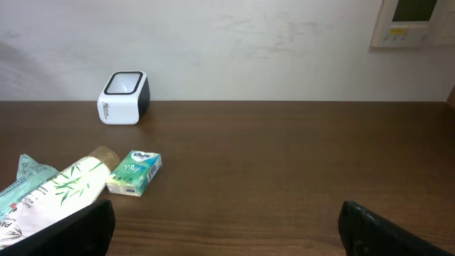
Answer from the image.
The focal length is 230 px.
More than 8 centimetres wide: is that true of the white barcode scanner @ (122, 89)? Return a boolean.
True
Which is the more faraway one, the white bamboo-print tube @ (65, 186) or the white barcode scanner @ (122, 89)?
The white barcode scanner.
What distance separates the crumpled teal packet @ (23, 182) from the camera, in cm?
28.6 centimetres.
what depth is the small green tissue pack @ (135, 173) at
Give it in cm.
33.0 centimetres.
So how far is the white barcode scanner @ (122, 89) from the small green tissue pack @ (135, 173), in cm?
26.0 centimetres.
